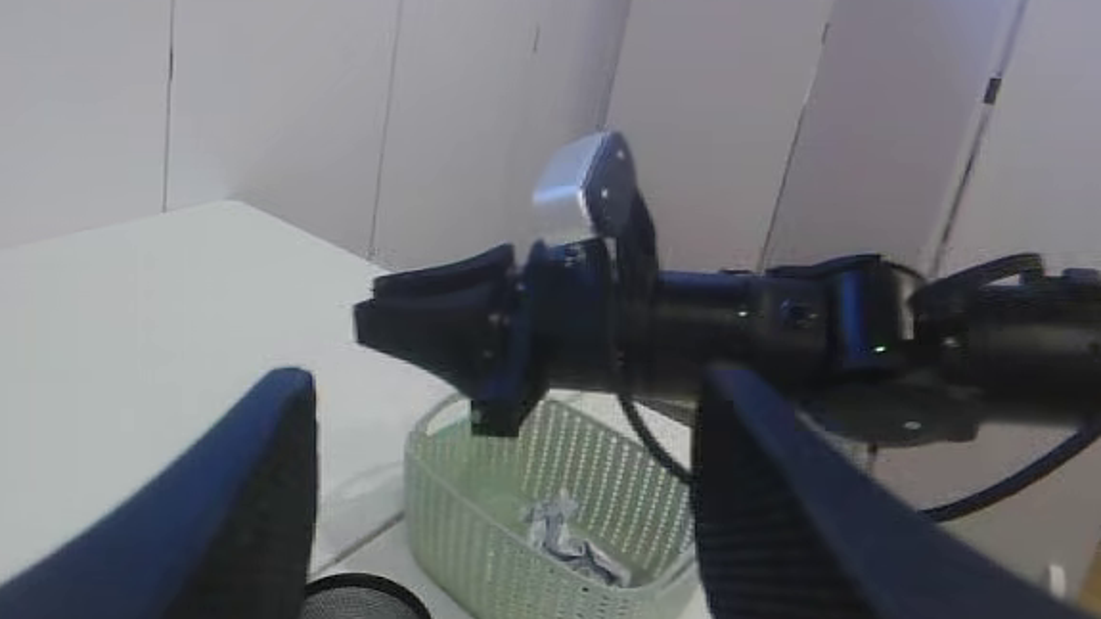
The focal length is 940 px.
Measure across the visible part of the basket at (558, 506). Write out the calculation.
True span ≈ 17.5 cm
Endpoints: (471, 614), (617, 436)
Span in the image = √((617 − 471)² + (614 − 436)²) = 230 px
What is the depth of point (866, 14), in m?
1.93
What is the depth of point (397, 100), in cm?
156.7
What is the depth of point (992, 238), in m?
1.78
